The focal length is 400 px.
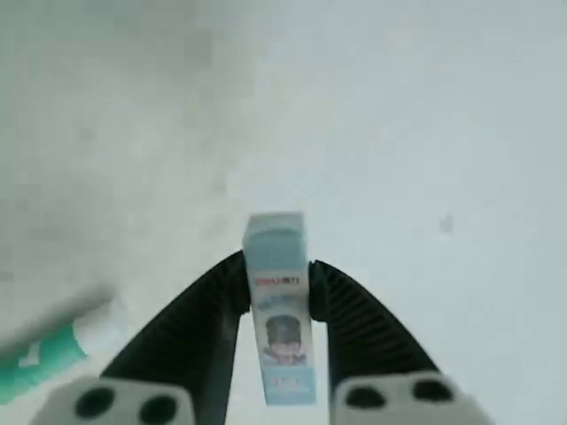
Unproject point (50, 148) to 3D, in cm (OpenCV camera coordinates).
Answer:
(-10.5, -2.7, 18.7)

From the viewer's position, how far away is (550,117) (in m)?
0.256

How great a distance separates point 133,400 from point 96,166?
14.3 centimetres

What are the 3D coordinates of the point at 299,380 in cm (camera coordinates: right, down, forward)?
(0.7, 5.9, 13.6)

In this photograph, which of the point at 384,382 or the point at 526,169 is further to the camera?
the point at 526,169

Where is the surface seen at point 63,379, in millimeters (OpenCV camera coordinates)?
(-116, 93, 217)

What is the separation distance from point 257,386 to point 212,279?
0.161 metres

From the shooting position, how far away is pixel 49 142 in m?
0.186

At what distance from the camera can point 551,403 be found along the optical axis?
13.42 inches

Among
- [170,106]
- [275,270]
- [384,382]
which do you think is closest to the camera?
[384,382]

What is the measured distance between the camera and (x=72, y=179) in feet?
0.632

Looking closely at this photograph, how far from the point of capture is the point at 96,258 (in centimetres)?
20.4

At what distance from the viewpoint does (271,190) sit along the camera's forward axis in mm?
221

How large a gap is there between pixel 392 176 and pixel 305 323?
5.35 inches

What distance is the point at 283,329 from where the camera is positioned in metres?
0.131

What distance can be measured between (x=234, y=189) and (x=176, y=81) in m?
0.061

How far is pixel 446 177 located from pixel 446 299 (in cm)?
8.7

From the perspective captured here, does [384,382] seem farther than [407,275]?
No

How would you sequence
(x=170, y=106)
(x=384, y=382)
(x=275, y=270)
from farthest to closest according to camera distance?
(x=170, y=106) > (x=275, y=270) > (x=384, y=382)

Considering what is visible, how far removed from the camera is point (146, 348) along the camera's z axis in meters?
0.094

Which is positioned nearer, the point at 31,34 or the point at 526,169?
the point at 31,34

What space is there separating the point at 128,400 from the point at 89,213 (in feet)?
0.462

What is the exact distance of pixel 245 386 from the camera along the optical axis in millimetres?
253
